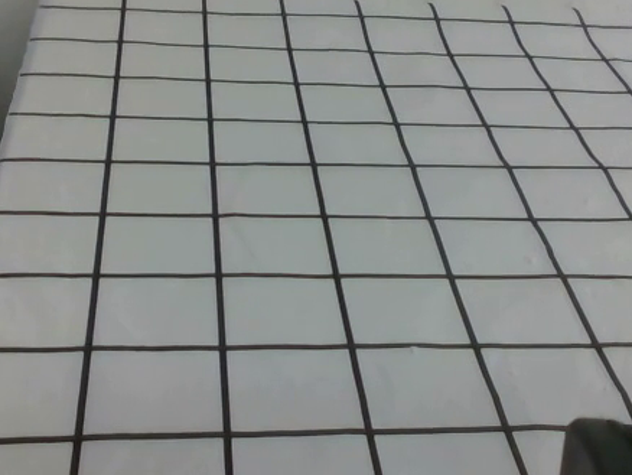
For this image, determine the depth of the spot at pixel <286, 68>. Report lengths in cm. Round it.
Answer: About 50 cm from the camera.
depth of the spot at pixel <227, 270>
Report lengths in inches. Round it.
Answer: Roughly 14 in from the viewpoint.
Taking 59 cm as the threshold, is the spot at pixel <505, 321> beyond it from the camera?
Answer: No
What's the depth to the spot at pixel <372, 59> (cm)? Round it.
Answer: It's roughly 52 cm from the lens.
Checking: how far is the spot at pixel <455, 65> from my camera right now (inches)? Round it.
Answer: Around 21 in.
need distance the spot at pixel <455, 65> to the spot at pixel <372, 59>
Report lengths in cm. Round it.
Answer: It's about 5 cm.
